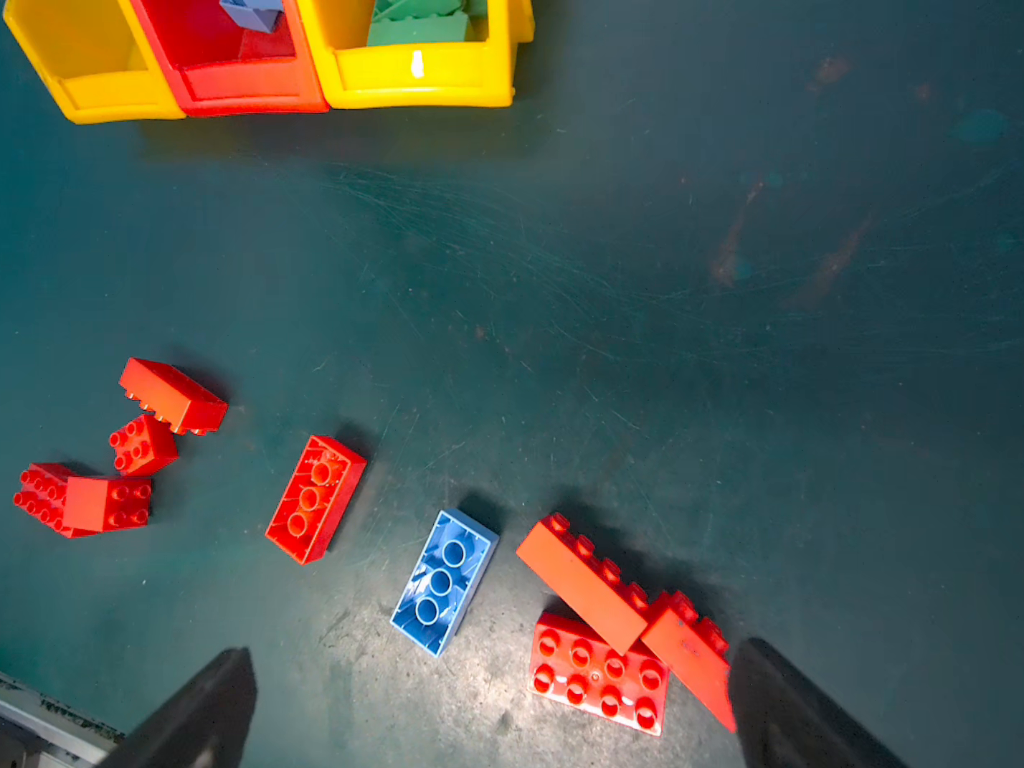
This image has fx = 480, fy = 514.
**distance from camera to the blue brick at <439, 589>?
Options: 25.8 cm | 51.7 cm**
25.8 cm

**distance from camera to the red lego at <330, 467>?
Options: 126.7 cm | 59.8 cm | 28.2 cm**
28.2 cm

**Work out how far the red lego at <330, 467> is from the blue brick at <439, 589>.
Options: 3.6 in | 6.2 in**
3.6 in

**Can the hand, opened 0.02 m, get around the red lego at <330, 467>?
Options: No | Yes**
No

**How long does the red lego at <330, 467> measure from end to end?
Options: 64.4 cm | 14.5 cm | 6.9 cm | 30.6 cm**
6.9 cm

